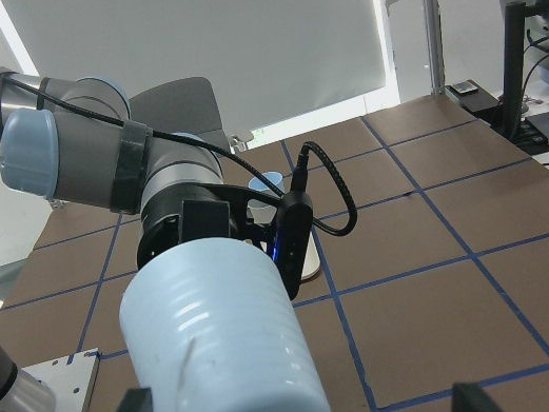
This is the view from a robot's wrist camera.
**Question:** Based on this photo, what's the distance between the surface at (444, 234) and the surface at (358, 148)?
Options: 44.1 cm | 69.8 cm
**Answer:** 44.1 cm

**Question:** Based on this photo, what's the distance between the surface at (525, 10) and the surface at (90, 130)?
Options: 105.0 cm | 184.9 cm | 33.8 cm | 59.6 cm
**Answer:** 105.0 cm

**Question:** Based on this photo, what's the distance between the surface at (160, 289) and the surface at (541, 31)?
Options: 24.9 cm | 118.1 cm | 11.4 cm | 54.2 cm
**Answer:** 118.1 cm

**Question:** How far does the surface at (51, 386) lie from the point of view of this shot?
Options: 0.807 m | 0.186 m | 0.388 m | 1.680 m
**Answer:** 0.807 m

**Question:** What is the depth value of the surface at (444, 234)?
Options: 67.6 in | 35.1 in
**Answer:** 35.1 in

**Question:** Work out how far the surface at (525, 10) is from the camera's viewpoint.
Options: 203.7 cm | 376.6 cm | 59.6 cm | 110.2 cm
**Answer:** 110.2 cm

